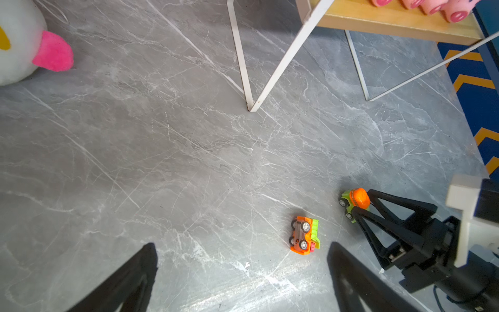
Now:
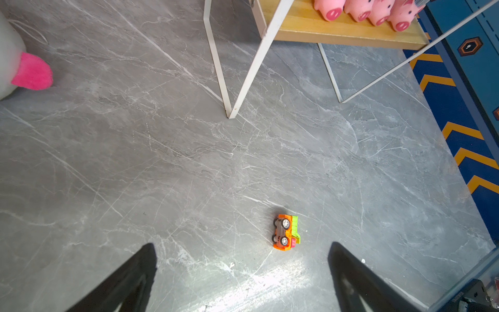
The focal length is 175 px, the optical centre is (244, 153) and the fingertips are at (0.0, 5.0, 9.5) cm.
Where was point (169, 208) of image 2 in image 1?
[186, 202]
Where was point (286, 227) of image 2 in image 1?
[306, 230]
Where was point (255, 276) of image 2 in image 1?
[270, 278]
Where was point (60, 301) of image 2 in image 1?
[77, 288]
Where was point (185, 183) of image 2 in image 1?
[203, 177]
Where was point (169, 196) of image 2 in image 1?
[186, 190]
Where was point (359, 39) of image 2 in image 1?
[409, 30]
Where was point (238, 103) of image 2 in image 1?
[263, 95]
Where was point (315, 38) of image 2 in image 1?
[361, 26]
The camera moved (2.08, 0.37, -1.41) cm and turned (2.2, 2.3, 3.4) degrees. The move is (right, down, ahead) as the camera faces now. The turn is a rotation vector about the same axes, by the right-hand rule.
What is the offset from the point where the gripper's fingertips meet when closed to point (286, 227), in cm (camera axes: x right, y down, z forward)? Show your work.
In image 1: (306, 230)
Lens distortion: small
Corrected for the turn = (306, 230) rotated by (-2.2, -2.3, -3.4) degrees = (304, 233)
Parallax in x = 304 − 286 = 18 px
Pixels from centre = 304 − 244 = 60 px
Depth = (focal length × move right − pixels from centre × move ahead) / parallax = (175 × 2.08 − 60 × (-1.41)) / 18 = (364 − (-84.6)) / 18 = 448.6 / 18 = 24.9 cm
Right of the camera ≈ 6.0 cm
Down from the camera ≈ 9.9 cm
From the fingertips = (right, down, depth) − fingertips = (6.0, 9.9, 24.9) − (0.0, 5.0, 9.5) = (6.0, 4.9, 15.4) cm
Between the fingers? no
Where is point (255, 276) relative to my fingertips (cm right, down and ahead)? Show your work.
In image 1: (270, 278)
Lens distortion: small
Corrected for the turn = (270, 278) rotated by (-2.2, -2.3, -3.4) degrees = (271, 286)
Parallax in x = 271 − 255 = 16 px
Pixels from centre = 271 − 244 = 27 px
Depth = (focal length × move right − pixels from centre × move ahead) / parallax = (175 × 2.08 − 27 × (-1.41)) / 16 = (364 − (-38.07)) / 16 = 402.07 / 16 = 25.1 cm
Right of the camera ≈ 1.6 cm
Down from the camera ≈ 16.6 cm
From the fingertips = (right, down, depth) − fingertips = (1.6, 16.6, 25.1) − (0.0, 5.0, 9.5) = (1.6, 11.6, 15.6) cm
Between the fingers? no
